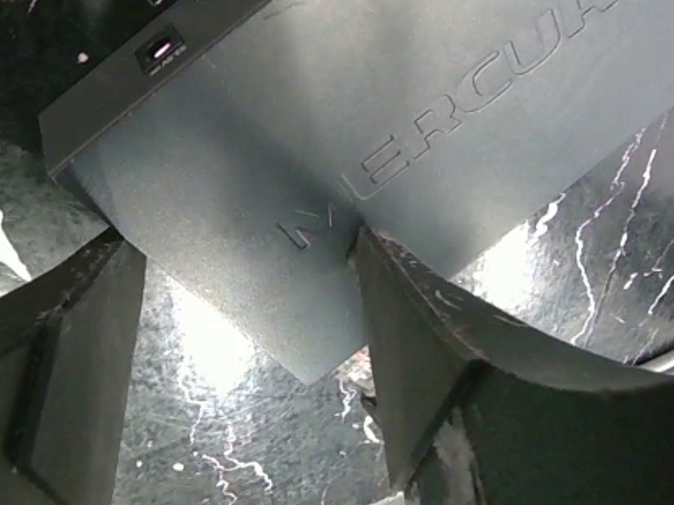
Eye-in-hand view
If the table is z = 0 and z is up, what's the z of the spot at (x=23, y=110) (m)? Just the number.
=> 0.000
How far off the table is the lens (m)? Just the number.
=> 0.125
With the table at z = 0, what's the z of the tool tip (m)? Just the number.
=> 0.017
